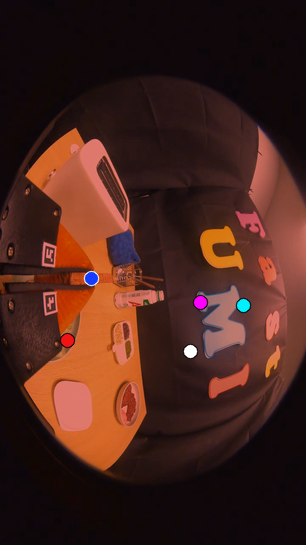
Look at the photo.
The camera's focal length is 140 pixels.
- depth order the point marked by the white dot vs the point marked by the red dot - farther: the point marked by the white dot
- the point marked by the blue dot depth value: 0.129 m
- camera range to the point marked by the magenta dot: 0.670 m
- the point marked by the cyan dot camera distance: 0.591 m
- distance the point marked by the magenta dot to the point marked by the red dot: 0.676 m
